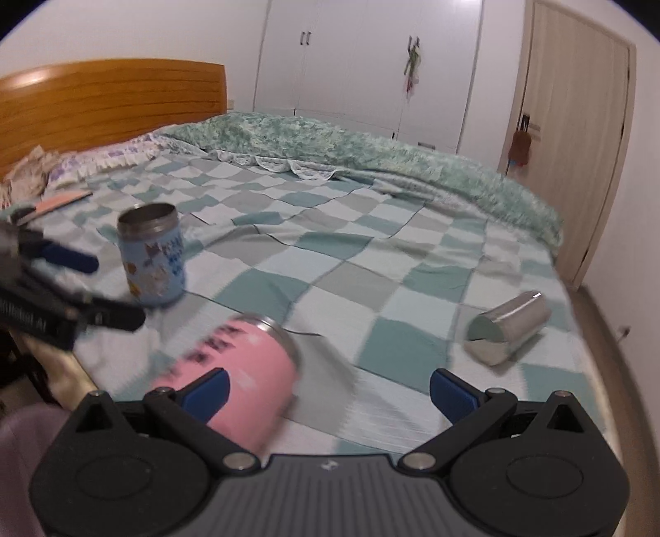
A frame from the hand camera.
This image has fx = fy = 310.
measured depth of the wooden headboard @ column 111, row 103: 1067 mm
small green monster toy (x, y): no small green monster toy in view
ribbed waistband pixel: not found
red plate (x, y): not in the image
